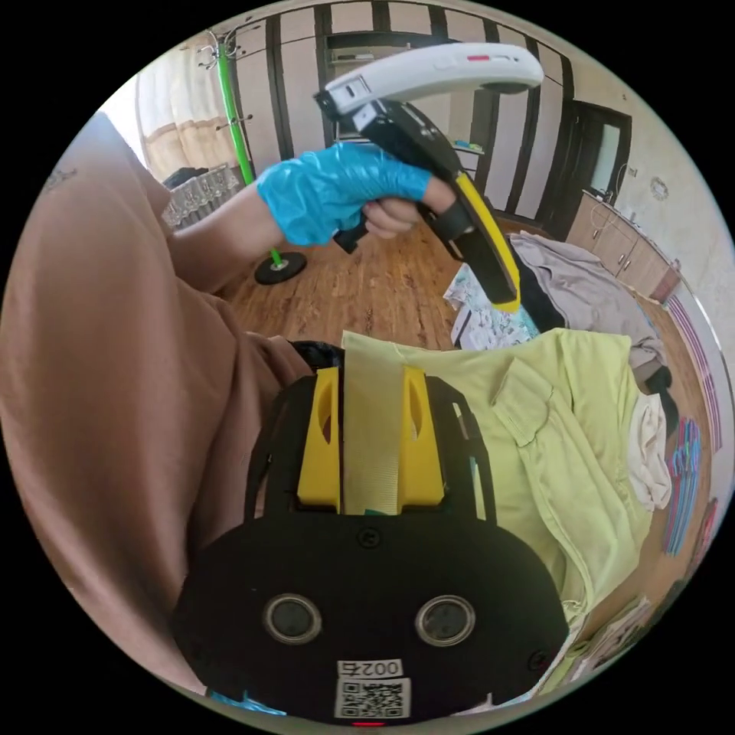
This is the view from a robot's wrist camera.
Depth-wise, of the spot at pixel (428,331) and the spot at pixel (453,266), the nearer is the spot at pixel (428,331).
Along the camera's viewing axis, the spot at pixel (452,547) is 4.1 centimetres out.
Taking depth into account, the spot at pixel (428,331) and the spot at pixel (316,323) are 64.6 centimetres apart.
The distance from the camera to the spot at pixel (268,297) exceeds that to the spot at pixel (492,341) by 73.5 centimetres.
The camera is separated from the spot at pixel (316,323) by 122.2 centimetres.
